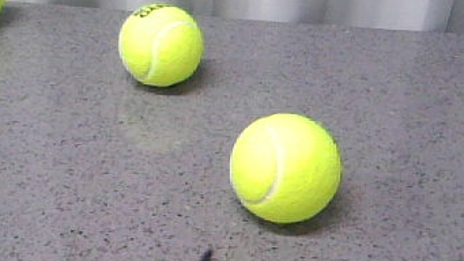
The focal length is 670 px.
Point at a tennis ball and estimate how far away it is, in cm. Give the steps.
Location: (285, 162)
Edge pixels: (230, 167), (340, 167)
Apparent size = 340 - 230 = 110 px
Real size ≈ 6.5 cm
Distance = focal length · real size / apparent size = 670 · 6.5 / 110 = 39.6 cm
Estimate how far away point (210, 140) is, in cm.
48.7
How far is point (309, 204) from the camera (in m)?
0.39
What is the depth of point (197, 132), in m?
0.49
